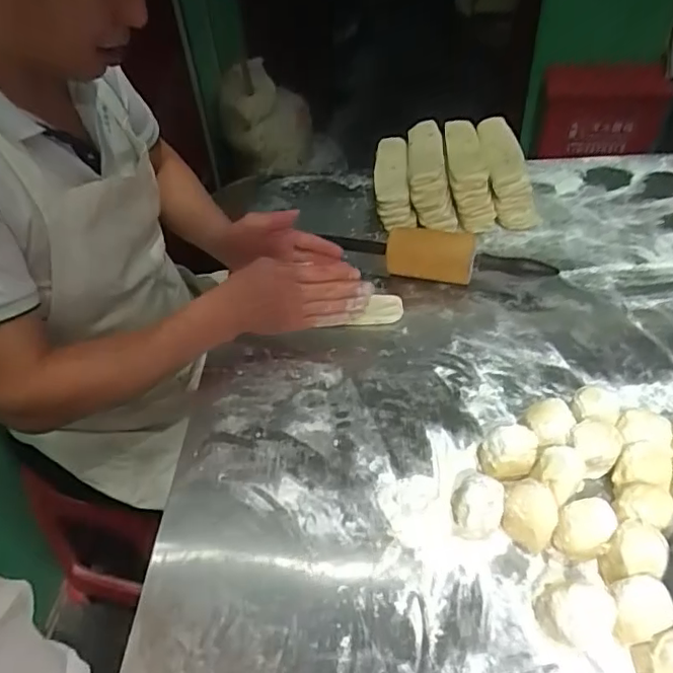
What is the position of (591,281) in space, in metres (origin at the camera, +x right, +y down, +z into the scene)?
(0.355, -0.077, 0.807)

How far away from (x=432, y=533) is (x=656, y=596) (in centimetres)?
19.2

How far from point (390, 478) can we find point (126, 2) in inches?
21.60

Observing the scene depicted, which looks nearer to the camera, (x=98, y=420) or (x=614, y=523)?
(x=614, y=523)

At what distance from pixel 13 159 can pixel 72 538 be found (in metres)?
0.839

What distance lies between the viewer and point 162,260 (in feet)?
2.936

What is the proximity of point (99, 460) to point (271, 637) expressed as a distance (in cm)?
43.3

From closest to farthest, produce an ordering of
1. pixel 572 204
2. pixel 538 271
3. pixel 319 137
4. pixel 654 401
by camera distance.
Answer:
pixel 654 401, pixel 538 271, pixel 572 204, pixel 319 137

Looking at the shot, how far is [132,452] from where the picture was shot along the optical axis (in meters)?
0.839

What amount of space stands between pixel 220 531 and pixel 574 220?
2.306 feet

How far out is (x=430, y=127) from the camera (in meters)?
0.957

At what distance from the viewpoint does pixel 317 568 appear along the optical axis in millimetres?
553

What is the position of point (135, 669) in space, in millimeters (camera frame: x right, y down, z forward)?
(-171, 284, 493)

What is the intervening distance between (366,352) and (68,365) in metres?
0.354

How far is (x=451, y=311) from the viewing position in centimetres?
78.7

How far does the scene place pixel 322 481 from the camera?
2.018ft

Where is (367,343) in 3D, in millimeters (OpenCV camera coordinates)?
(41, 9, 772)

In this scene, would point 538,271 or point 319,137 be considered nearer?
point 538,271

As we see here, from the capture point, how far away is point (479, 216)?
35.14 inches

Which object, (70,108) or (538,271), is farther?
(538,271)

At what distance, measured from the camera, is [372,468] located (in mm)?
625

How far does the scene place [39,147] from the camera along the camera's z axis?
0.631m

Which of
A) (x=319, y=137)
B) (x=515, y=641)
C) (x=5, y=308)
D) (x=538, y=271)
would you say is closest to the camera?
(x=515, y=641)
